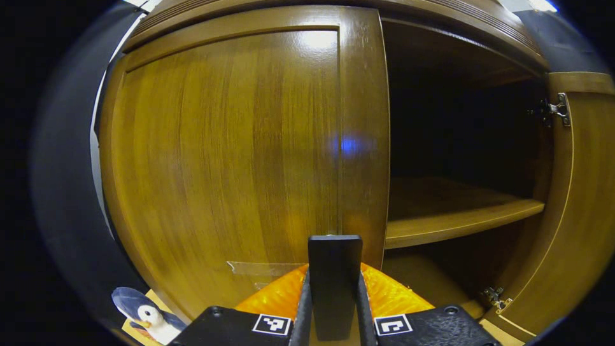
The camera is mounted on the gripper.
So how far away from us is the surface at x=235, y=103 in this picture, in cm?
12.1 cm from the camera.

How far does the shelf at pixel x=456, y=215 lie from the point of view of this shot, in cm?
Somewhere near 15.2 cm.

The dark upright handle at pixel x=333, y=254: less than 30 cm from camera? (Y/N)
Y.

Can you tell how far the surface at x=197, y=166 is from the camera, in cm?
Roughly 13.1 cm from the viewpoint.

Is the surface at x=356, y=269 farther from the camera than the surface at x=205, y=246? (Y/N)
N.

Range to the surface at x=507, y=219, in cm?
Roughly 12.5 cm.

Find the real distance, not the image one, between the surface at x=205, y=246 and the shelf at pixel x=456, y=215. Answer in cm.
Best guess: 22.8 cm.

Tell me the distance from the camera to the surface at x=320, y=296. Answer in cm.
The surface at x=320, y=296 sits about 11.2 cm away.

